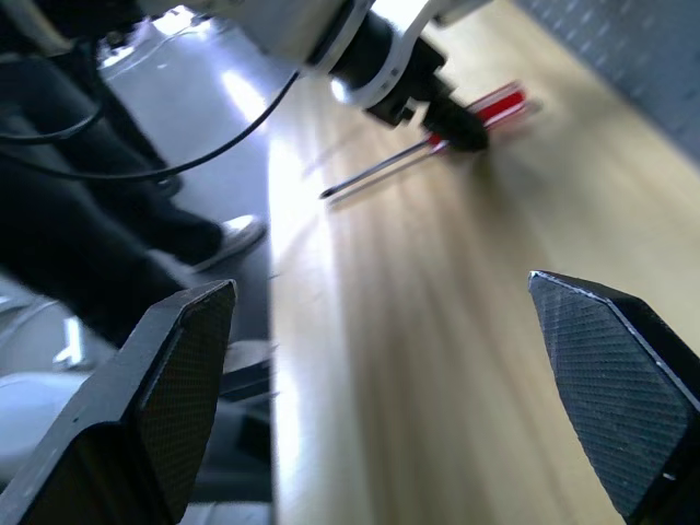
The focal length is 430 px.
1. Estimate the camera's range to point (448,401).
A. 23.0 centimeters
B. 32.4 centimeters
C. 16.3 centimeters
A
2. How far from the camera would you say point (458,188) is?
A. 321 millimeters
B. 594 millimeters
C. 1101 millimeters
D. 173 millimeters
A
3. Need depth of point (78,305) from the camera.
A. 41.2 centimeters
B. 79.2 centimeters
B
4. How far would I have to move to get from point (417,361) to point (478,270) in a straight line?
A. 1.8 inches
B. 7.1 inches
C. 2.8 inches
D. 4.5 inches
C
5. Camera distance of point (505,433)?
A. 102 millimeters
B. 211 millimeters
B
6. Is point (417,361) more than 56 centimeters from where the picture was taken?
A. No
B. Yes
A
